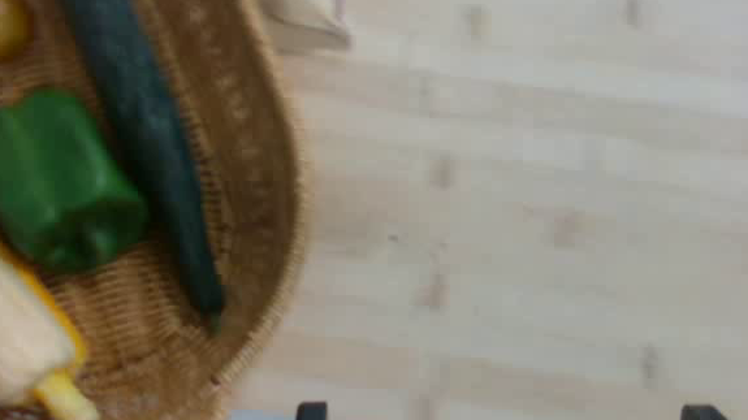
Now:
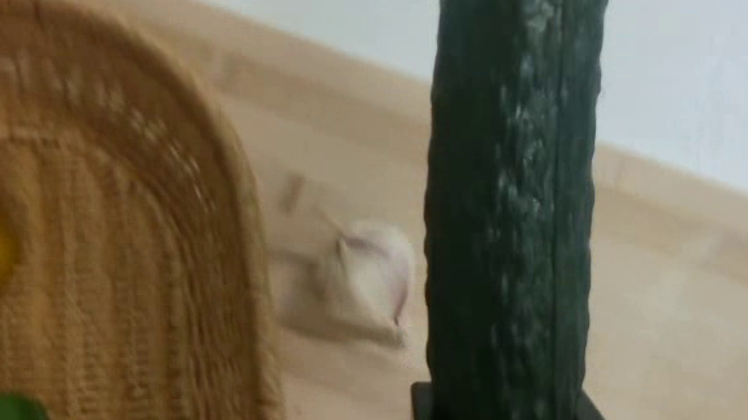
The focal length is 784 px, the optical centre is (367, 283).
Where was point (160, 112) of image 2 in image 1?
out of view
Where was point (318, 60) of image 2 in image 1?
out of view
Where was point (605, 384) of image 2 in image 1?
[507, 40]
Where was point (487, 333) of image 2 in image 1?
out of view
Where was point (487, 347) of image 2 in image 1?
out of view
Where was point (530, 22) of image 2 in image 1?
out of view
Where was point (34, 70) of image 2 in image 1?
out of view
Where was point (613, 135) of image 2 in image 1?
out of view
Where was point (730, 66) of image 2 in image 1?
out of view
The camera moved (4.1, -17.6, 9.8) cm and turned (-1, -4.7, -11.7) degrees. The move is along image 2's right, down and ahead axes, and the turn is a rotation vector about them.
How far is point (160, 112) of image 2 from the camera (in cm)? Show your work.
Same point in image 1: out of view, so can't triangulate
Depth ≈ 34.3 cm
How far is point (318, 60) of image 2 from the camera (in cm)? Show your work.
Same point in image 1: out of view, so can't triangulate
Depth ≈ 40.0 cm
